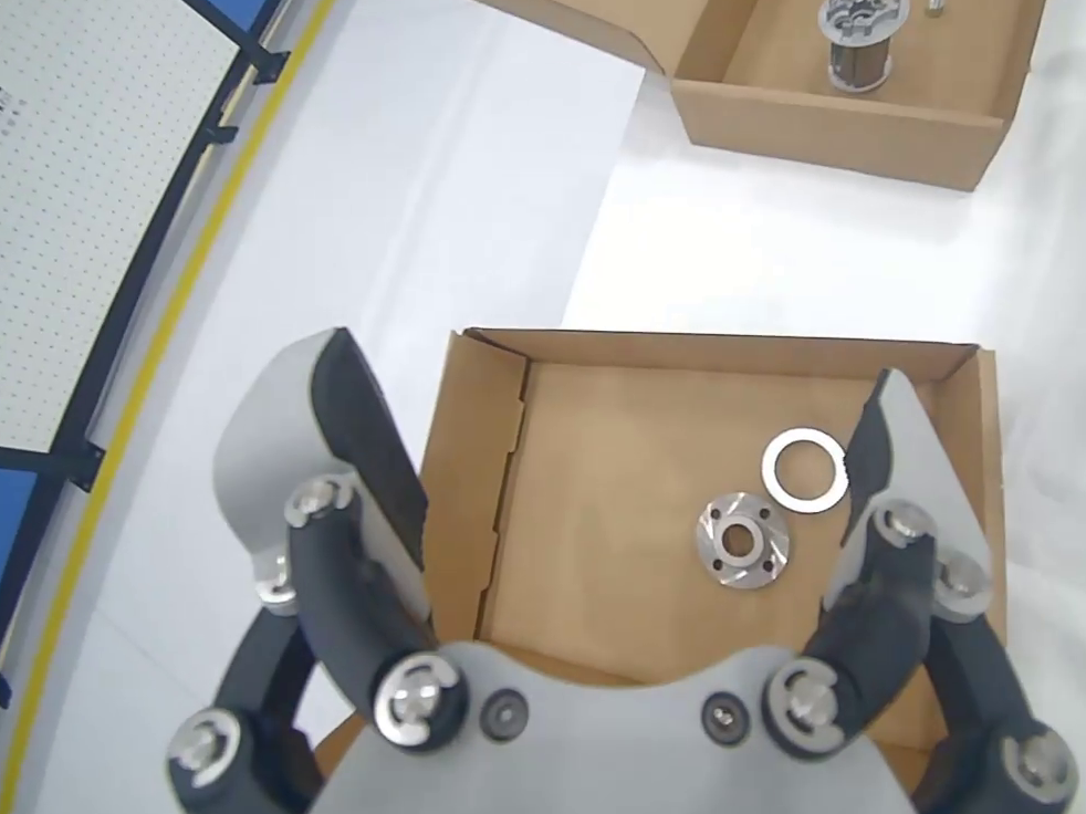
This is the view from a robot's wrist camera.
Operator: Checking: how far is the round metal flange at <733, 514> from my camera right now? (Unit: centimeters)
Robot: 32.0cm
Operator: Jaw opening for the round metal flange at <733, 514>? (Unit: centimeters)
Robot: 5.5cm
